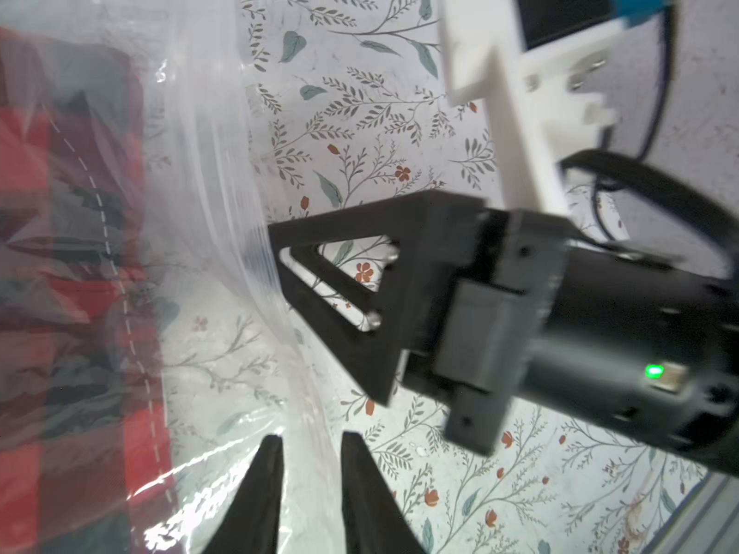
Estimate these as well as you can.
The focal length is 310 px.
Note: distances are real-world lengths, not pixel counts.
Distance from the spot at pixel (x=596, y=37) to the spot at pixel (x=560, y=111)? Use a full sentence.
The straight-line distance between the spot at pixel (x=560, y=111) and the spot at pixel (x=596, y=37) is 2.0 cm.
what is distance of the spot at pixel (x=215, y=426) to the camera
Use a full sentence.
Looking through the camera, the spot at pixel (x=215, y=426) is about 18.8 cm away.
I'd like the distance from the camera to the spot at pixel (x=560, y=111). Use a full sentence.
Seen from the camera, the spot at pixel (x=560, y=111) lies at a depth of 12.0 cm.
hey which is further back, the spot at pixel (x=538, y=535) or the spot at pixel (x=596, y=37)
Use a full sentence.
Of the spot at pixel (x=538, y=535) and the spot at pixel (x=596, y=37), the more remote from the camera is the spot at pixel (x=538, y=535).
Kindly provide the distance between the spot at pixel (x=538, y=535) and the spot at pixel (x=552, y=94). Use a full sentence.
The spot at pixel (x=552, y=94) lies at a distance from the spot at pixel (x=538, y=535) of about 32.7 cm.
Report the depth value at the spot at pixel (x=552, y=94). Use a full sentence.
The distance between the camera and the spot at pixel (x=552, y=94) comes out to 11.9 cm.
